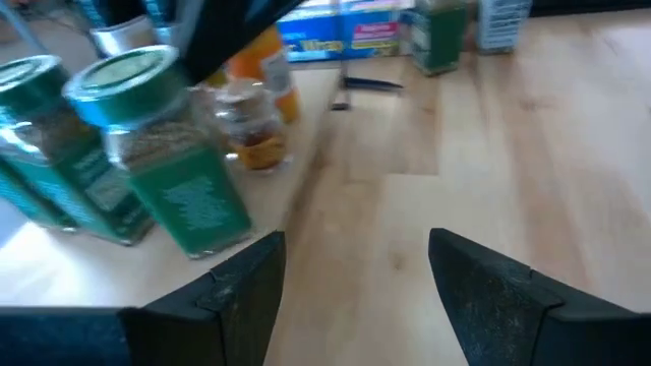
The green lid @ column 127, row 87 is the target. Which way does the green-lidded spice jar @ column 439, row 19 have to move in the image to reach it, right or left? left
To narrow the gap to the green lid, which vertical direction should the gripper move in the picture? up
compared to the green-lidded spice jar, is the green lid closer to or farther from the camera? closer
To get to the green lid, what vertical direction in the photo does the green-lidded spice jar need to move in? down
